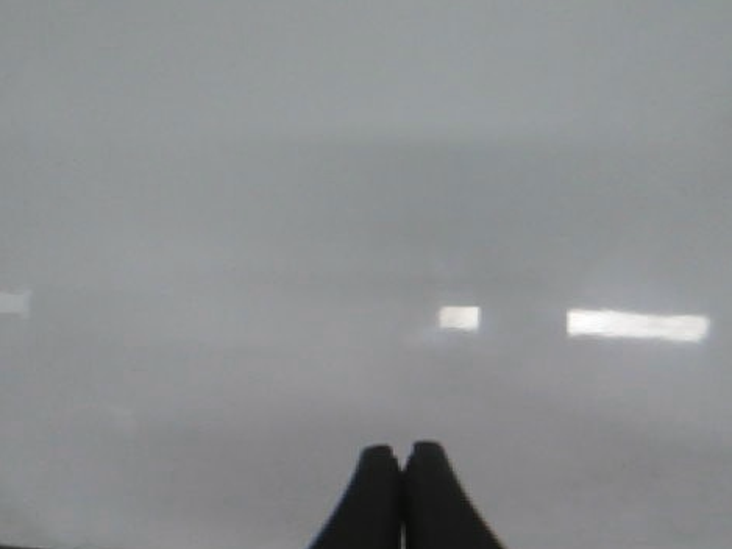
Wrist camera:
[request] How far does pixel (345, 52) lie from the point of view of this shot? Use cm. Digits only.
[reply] 21.7
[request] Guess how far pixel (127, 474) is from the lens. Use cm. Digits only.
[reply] 23.3
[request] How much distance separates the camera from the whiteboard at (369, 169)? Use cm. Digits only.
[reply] 21.7
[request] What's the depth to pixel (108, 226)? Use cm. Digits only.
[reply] 23.3
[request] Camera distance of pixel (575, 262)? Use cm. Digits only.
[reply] 20.6
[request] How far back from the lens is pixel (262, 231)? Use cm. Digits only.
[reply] 22.3
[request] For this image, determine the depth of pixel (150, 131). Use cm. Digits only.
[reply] 23.0
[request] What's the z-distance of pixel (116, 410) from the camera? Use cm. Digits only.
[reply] 23.5
